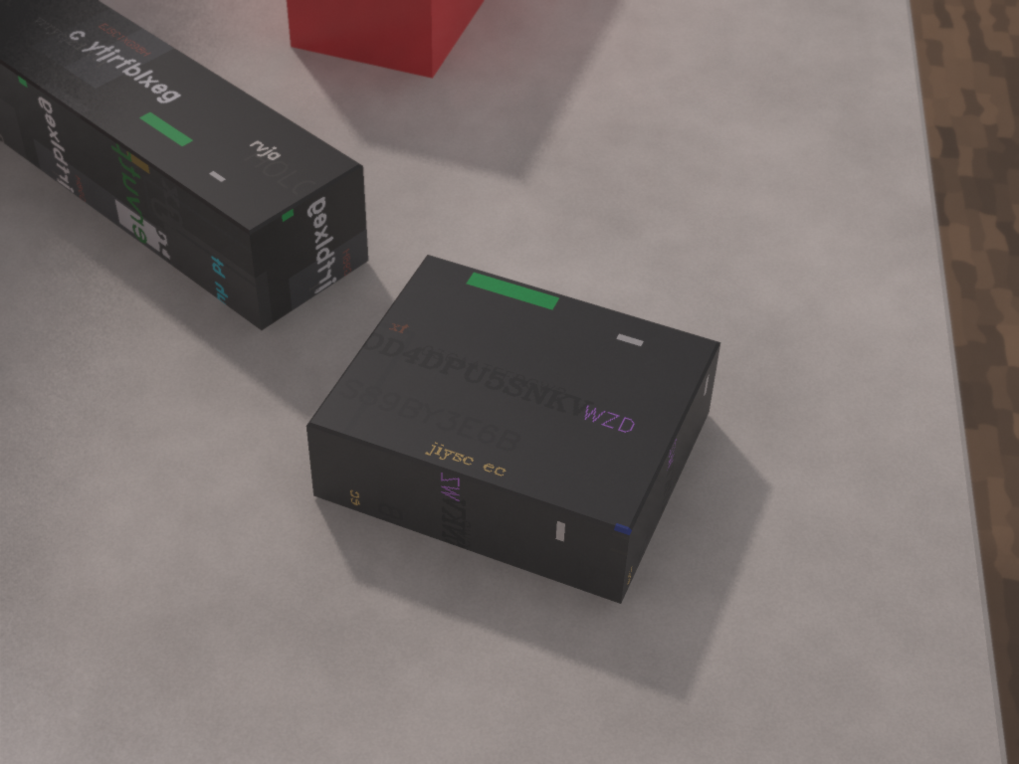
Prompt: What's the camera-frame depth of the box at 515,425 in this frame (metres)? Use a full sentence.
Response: From where the picture was taken, the box at 515,425 is about 0.381 m away.

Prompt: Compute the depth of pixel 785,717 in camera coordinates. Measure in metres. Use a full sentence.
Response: Pixel 785,717 appears at a camera distance of 0.358 m.

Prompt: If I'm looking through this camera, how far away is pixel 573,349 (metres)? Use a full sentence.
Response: From the viewpoint of this photo, pixel 573,349 is 0.400 m away.

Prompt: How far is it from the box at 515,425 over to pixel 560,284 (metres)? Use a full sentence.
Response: The estimated distance from pixel 560,284 to the box at 515,425 is 0.089 m.

